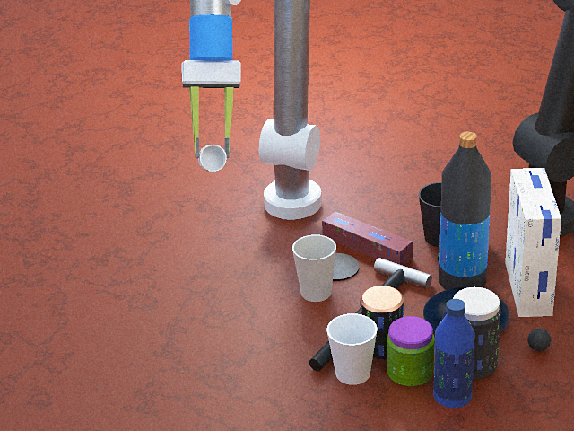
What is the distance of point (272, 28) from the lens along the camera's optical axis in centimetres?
329.1

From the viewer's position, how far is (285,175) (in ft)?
8.148

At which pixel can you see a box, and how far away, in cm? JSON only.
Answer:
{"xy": [532, 241], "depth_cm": 212.6}

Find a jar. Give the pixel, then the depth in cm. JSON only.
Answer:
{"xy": [410, 351], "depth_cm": 203.0}

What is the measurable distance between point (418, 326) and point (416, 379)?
0.089m

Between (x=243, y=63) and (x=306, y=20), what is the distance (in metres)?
0.783

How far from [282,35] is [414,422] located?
2.613 ft

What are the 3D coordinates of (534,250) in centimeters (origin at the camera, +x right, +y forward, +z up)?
(42.9, 213.5, -6.0)

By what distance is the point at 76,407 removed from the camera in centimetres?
207.2

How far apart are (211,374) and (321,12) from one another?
150.5 cm

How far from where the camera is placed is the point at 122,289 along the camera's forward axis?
7.690ft

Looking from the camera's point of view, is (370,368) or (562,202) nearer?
(370,368)

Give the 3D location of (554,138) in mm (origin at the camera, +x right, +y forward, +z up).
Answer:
(501, 2312, 143)

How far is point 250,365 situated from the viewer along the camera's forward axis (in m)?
2.142

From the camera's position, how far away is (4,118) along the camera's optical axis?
2.941 meters

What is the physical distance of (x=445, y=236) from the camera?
2235 millimetres

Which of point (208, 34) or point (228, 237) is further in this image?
point (228, 237)

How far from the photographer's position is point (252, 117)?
9.469 feet

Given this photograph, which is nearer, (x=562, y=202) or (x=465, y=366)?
(x=465, y=366)
